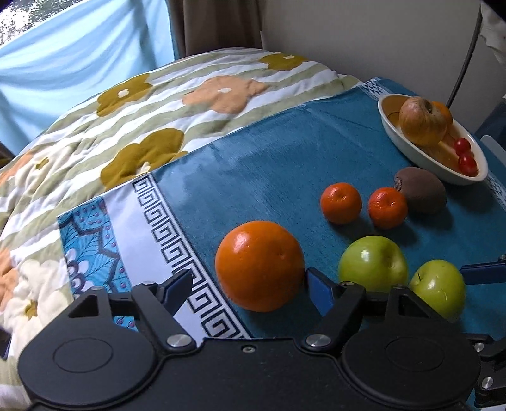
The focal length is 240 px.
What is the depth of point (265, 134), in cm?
28.4
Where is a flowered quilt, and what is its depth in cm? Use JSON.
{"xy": [177, 104], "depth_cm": 69.9}
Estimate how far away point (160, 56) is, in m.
1.14
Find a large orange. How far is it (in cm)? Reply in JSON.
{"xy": [259, 266], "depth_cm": 12.8}
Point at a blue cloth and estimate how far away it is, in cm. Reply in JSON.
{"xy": [285, 164], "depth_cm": 25.2}
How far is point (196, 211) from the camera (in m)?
0.22
